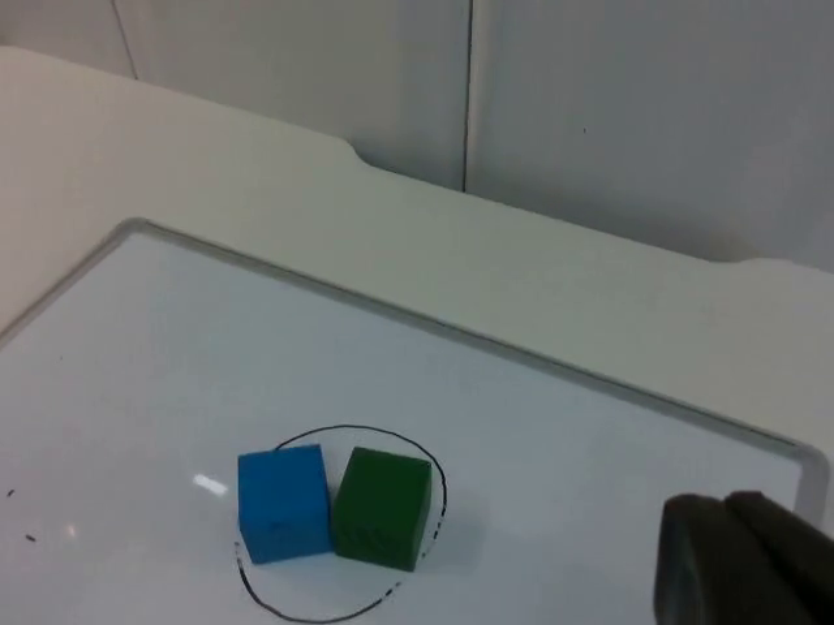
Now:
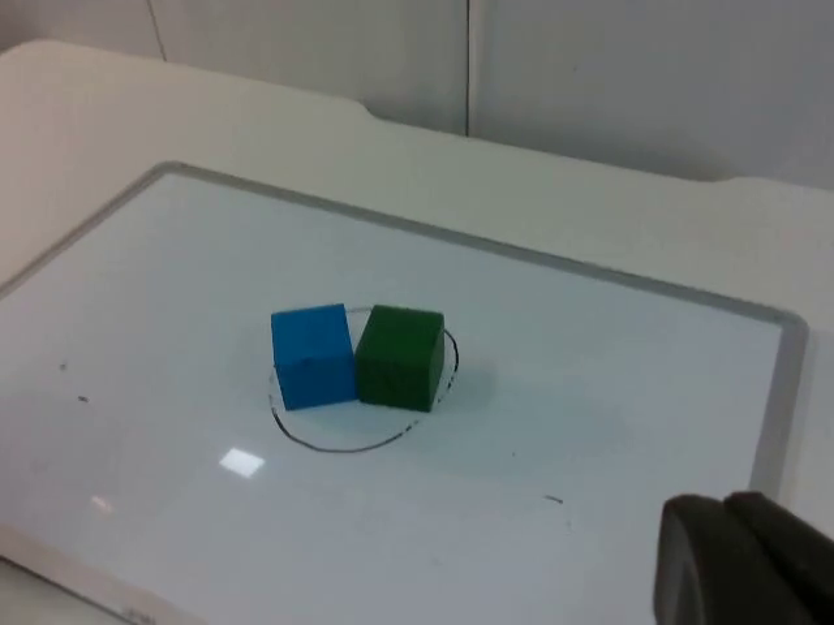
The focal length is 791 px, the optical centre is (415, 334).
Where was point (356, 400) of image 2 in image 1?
[331, 553]
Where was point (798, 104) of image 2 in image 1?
[830, 193]
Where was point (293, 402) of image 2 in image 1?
[261, 556]
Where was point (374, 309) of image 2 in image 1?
[354, 453]
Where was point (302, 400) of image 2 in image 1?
[272, 554]
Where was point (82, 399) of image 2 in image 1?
[31, 539]
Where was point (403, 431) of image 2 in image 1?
[383, 596]
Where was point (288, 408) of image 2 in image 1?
[255, 562]
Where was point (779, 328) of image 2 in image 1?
[799, 468]
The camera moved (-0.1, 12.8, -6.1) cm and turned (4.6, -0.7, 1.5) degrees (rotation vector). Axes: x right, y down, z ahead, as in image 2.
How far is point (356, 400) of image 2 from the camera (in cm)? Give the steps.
In image 1: (331, 553)
Lens distortion: small
Without the rotation = (331, 553) rotated by (-4.6, 0.7, -1.5) degrees = (345, 625)
Parallax in y = 625 - 400 = 225 px
Pixels from centre = 625 - 334 = 291 px
Depth = (focal length * move down - pixels from centre * move ahead) / parallax = (791 * 12.8 - 291 * (-6.1)) / 225 = (10124.8 - (-1775.1)) / 225 = 11899.9 / 225 = 52.9 cm
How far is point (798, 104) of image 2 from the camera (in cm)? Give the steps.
In image 1: (830, 193)
Lens distortion: small
Without the rotation = (830, 193) rotated by (-4.6, 0.7, -1.5) degrees = (835, 246)
Parallax in y = 246 - 104 = 142 px
Pixels from centre = 246 - 334 = -88 px
Depth = (focal length * move down - pixels from centre * move ahead) / parallax = (791 * 12.8 - (-88) * (-6.1)) / 142 = (10124.8 - 536.8) / 142 = 9588 / 142 = 67.5 cm
